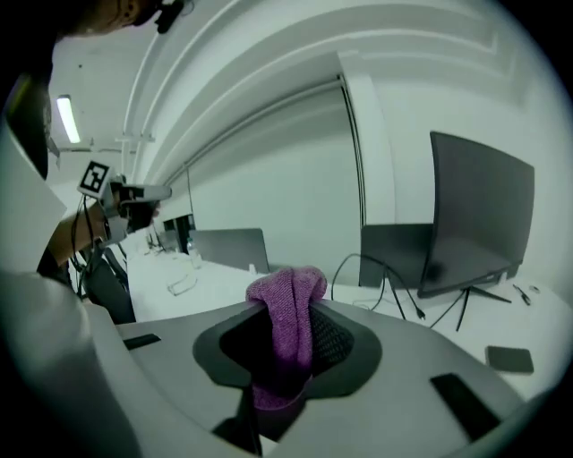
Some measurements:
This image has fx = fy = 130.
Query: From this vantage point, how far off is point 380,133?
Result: about 370mm
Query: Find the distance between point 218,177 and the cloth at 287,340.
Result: about 1338mm
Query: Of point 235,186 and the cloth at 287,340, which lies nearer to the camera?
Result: the cloth at 287,340
